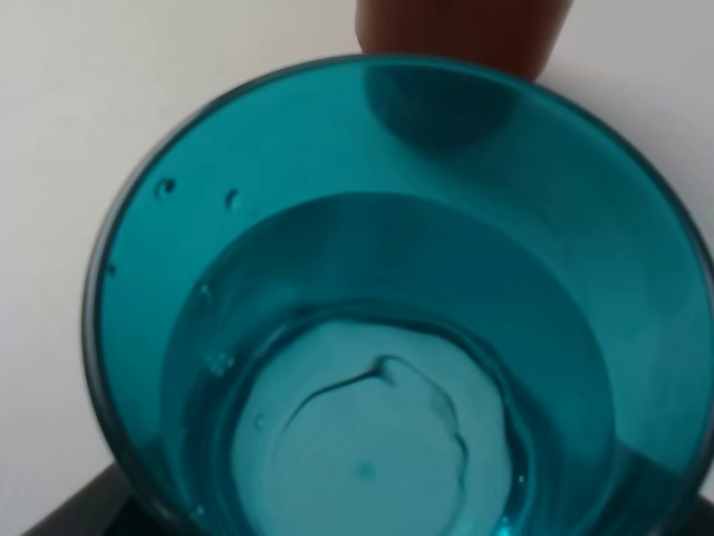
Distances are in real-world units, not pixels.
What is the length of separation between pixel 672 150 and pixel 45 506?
0.27 m

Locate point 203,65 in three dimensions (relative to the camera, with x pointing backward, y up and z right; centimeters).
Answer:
(-28.4, 8.5, -6.5)

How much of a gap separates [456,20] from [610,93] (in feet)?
0.35

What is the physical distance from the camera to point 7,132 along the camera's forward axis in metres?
0.26

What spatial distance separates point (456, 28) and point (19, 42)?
7.10 inches

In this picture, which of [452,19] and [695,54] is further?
[695,54]

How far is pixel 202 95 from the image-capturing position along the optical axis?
0.909 ft

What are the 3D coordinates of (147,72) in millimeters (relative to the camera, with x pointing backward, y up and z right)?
(-280, 80, -86)

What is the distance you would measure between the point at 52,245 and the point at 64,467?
0.08 m

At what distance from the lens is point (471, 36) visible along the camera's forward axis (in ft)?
0.74

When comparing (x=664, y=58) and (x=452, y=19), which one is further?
(x=664, y=58)

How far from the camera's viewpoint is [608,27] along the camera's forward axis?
0.31 m

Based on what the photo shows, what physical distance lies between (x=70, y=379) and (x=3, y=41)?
15.0cm

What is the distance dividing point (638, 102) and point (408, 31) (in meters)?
0.12

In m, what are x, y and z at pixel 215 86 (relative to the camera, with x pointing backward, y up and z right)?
(-0.280, 0.075, -0.059)

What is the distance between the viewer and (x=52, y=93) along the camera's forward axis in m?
0.27

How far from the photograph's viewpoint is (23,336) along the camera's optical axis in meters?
0.23

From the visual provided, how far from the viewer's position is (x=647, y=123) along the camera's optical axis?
0.29 metres

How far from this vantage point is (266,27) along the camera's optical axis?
297 mm

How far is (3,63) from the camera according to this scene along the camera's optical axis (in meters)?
0.28
